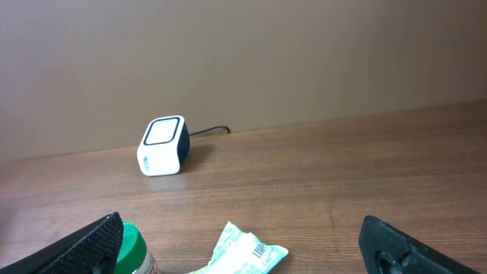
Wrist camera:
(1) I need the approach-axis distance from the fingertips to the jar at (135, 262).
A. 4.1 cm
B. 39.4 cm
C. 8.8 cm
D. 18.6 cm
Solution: C
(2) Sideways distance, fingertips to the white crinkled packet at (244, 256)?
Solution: right by 0.3 cm
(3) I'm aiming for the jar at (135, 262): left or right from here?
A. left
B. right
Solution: A
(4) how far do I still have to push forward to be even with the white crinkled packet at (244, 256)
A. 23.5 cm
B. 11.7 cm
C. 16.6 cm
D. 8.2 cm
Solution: B
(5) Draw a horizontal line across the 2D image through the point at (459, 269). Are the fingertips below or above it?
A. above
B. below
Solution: A
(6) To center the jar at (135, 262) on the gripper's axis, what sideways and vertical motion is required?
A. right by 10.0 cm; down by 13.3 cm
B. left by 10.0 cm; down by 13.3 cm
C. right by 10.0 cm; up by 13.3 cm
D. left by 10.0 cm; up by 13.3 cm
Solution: B
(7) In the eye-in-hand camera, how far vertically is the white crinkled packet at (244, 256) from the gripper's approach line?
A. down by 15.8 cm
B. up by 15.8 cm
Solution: A
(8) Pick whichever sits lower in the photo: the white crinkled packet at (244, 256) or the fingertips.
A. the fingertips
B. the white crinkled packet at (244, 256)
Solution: B
